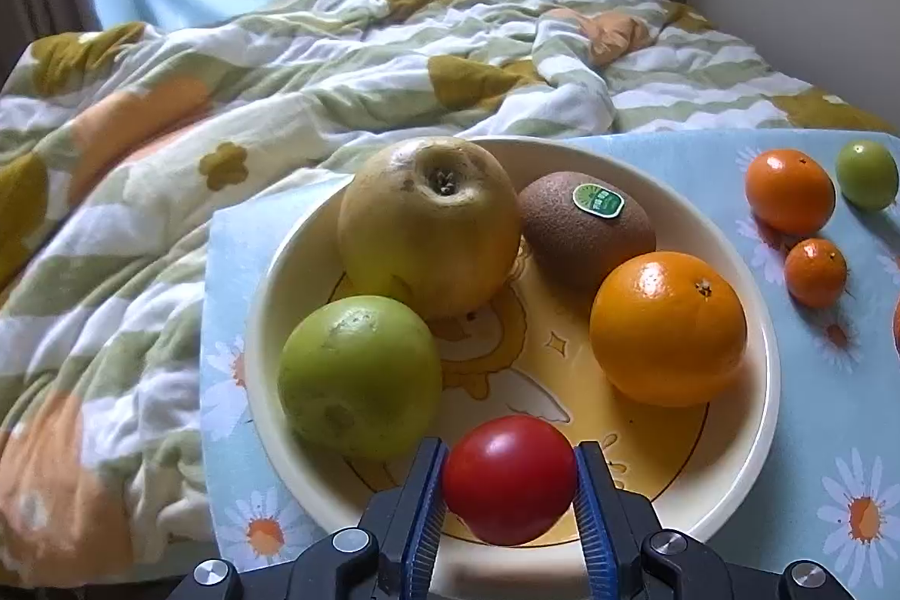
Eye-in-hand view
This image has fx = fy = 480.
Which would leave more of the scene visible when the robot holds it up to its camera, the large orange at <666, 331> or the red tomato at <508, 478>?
The red tomato
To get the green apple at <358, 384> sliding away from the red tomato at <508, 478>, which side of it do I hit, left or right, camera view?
Right
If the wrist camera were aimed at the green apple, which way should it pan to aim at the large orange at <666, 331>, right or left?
Right
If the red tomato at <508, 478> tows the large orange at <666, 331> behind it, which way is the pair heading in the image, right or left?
Left
